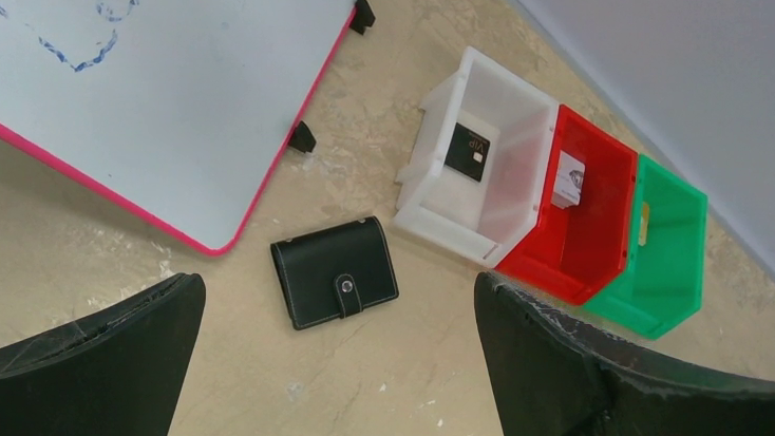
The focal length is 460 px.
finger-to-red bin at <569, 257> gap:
18 inches.
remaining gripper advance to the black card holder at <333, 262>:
6 inches.
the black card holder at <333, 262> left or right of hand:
Left.
